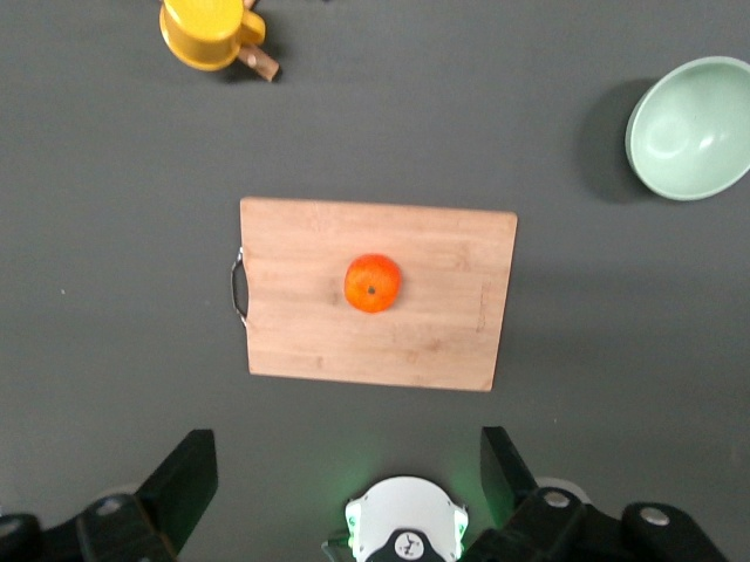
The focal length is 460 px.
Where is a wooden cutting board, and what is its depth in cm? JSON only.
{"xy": [436, 340], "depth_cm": 58.8}
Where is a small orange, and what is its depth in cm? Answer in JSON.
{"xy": [373, 274], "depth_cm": 51.1}
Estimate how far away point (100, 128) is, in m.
0.537
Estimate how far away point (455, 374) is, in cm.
60.3
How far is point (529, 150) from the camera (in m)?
0.519
